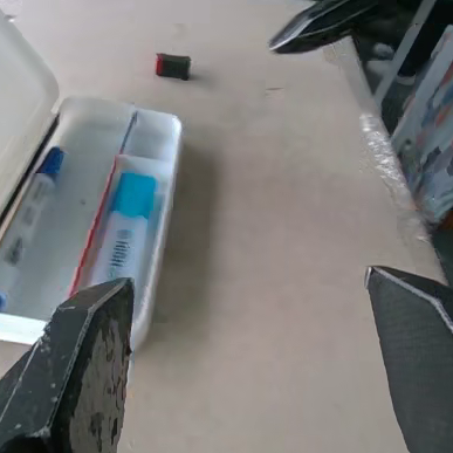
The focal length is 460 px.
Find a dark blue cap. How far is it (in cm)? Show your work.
Pixel: (135, 191)
Endpoints: (116, 190), (154, 201)
Size in pixels = sqrt((154 - 116)**2 + (201 - 190)**2) = 40 px
Actual size ~ 2.2 cm
Distance = focal length * actual size / size in pixels = 460 * 2.2 / 40 = 25.3 cm
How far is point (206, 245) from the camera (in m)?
0.262
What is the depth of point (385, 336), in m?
0.095
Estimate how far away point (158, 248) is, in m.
0.238
